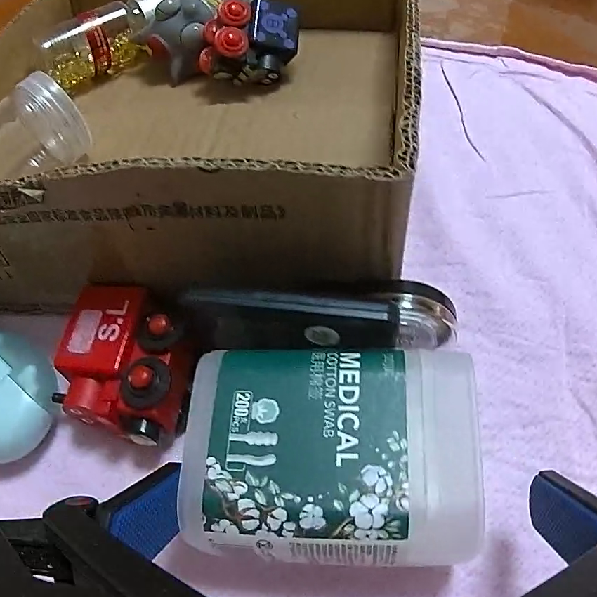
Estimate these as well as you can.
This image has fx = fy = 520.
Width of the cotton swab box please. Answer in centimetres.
8.1

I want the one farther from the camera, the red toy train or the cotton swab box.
red toy train

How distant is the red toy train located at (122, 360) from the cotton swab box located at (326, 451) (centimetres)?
8.0

